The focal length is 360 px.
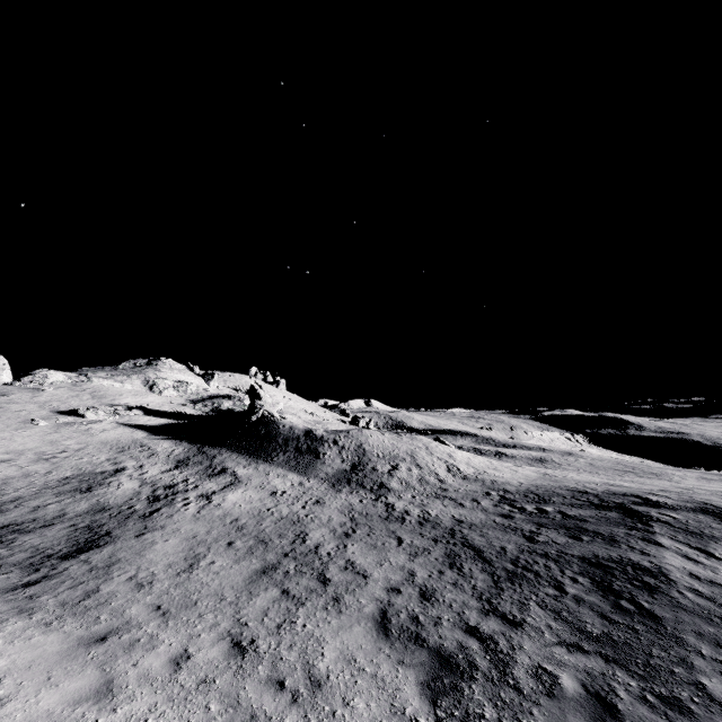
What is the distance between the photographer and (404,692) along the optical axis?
6145 millimetres

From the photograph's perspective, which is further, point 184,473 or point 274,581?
point 184,473

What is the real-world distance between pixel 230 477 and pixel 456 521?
44.7 ft

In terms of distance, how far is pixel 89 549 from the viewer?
1174 centimetres

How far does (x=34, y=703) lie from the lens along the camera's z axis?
547 cm

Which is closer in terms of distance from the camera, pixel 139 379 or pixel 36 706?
pixel 36 706

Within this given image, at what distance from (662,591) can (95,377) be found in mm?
53776

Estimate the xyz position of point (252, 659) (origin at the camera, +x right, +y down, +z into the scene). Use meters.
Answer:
(-2.04, 5.59, 6.77)

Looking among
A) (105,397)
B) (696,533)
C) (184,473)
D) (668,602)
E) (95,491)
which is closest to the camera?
(668,602)

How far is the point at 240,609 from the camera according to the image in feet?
27.9

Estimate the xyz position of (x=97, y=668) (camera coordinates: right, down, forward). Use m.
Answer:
(-4.63, 5.41, 6.35)

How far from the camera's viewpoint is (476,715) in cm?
569

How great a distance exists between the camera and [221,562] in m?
11.1

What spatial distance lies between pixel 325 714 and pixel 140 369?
181 feet

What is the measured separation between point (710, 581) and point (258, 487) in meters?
18.3

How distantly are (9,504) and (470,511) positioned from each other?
20.3m

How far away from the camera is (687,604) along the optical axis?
8.31 meters

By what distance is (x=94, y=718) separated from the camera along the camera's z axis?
5281mm

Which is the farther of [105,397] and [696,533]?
[105,397]

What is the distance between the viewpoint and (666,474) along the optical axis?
69062 millimetres

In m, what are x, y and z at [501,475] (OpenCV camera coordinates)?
(10.13, 8.26, 26.03)

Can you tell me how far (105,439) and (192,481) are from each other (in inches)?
458

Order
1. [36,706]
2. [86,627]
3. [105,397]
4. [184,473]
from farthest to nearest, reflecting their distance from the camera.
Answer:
1. [105,397]
2. [184,473]
3. [86,627]
4. [36,706]
